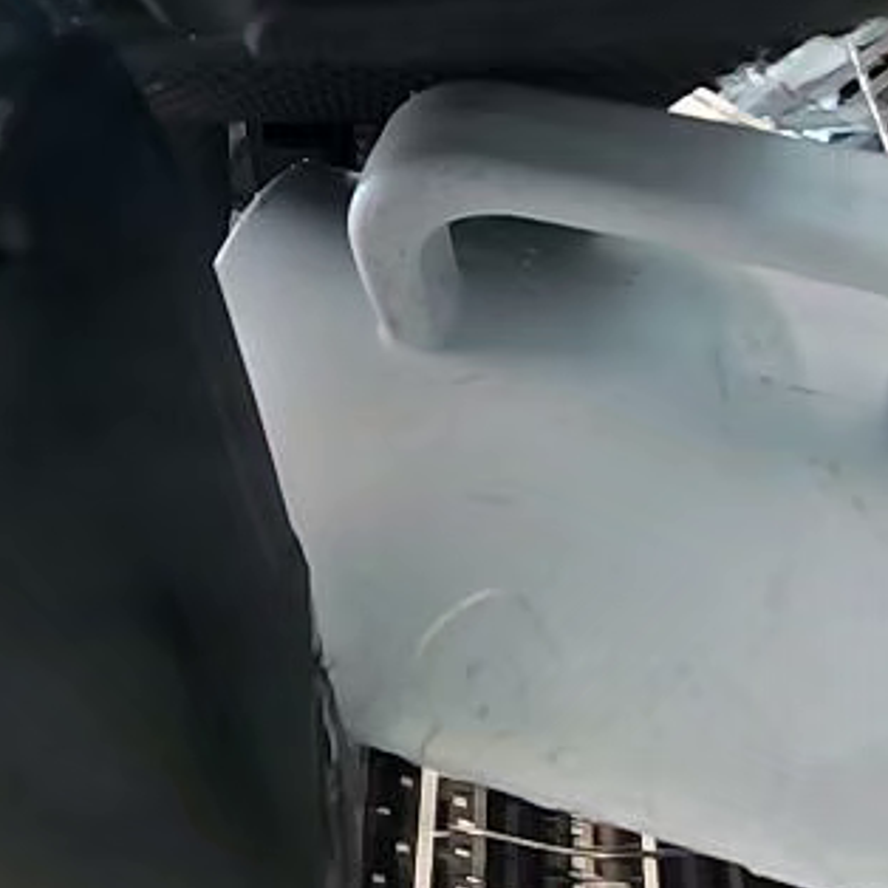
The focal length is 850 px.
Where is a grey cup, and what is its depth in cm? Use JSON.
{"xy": [722, 623], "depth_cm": 8.3}
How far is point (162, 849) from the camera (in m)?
0.069
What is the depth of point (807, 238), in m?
0.069
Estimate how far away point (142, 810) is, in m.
0.067
